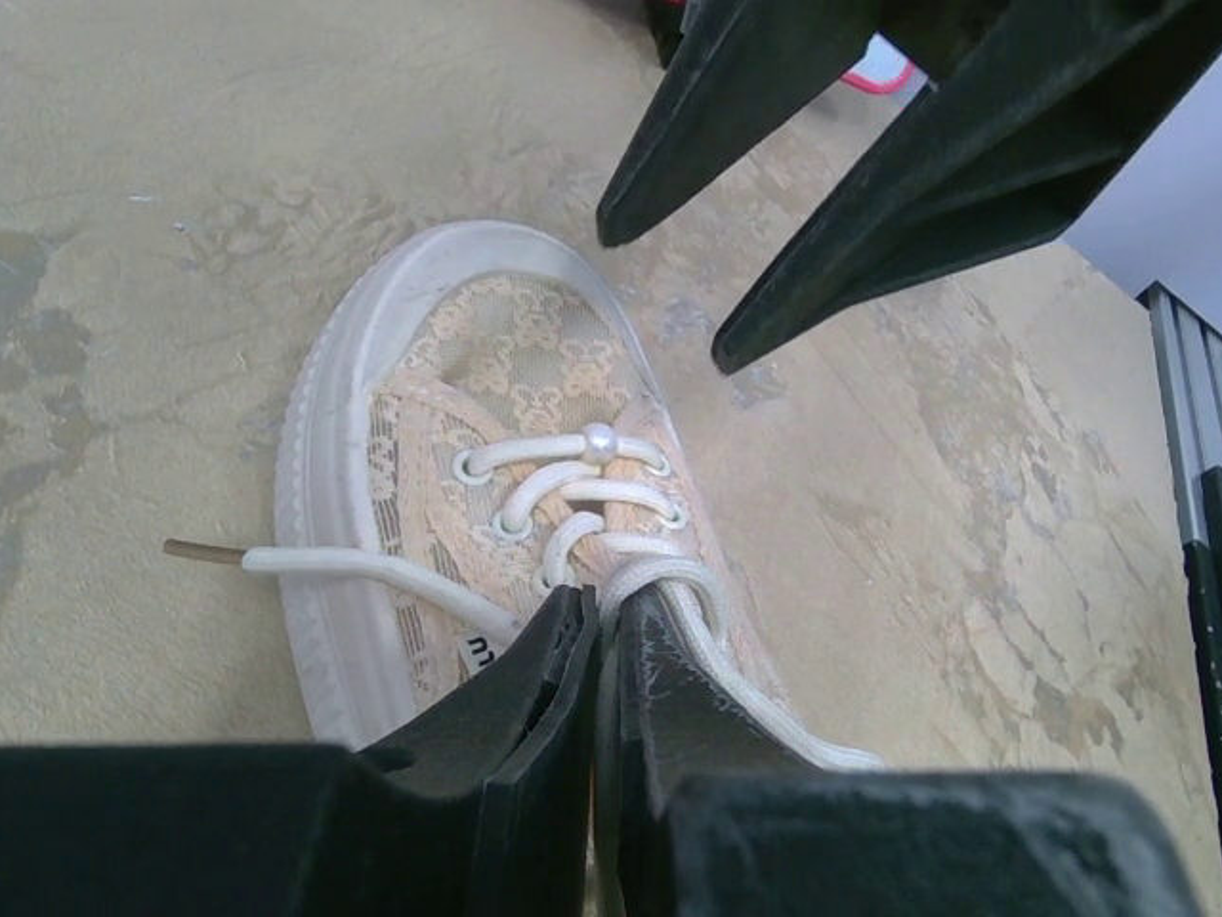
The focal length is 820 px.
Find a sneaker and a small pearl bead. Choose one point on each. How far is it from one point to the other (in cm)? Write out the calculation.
Sneaker: pixel (485, 486), depth: about 17.5 cm
Small pearl bead: pixel (596, 434), depth: about 18.6 cm
Difference in the image plane: about 2.6 cm
Depth difference = 18.6 - 17.5 = 1.1 cm
Total distance = sqrt(difference in the image plane^2 + depth difference^2) = sqrt(2.6^2 + 1.1^2) = 2.8 cm
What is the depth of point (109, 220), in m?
0.220
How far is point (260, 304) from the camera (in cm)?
22.9
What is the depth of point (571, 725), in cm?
8.6
